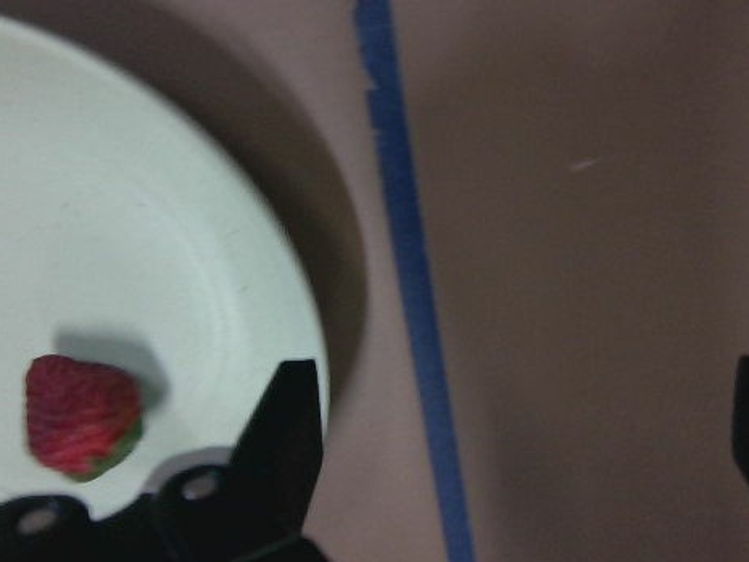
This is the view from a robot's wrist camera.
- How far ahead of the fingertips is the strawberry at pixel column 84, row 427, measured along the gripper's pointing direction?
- 4.7 cm.
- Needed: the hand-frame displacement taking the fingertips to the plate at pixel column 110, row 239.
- Left 11.5 cm, up 1.7 cm, forward 5.5 cm.
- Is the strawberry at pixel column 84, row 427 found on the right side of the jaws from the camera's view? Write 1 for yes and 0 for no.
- 0
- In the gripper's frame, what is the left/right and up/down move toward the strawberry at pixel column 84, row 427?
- Left 12.4 cm, down 3.7 cm.
